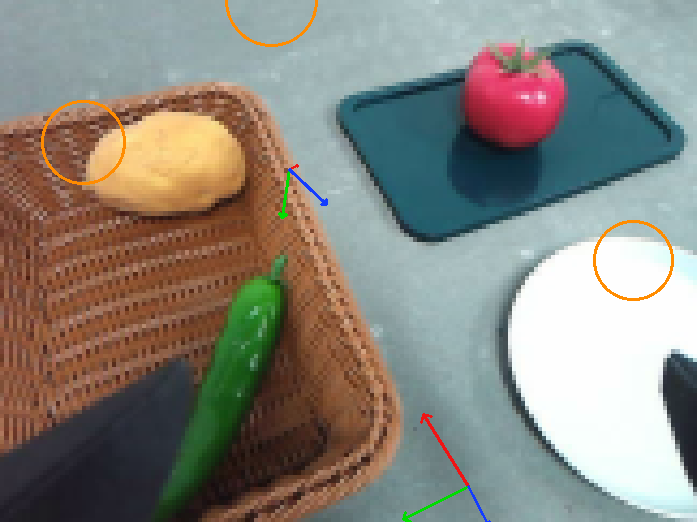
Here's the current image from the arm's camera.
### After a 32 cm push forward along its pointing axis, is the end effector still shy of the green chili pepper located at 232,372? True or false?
False

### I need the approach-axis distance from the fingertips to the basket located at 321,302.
21.2 cm

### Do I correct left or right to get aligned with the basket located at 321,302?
Left

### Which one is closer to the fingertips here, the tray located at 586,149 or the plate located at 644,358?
The plate

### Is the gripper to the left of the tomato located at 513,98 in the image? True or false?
True

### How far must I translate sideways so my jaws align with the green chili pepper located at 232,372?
10.6 cm left

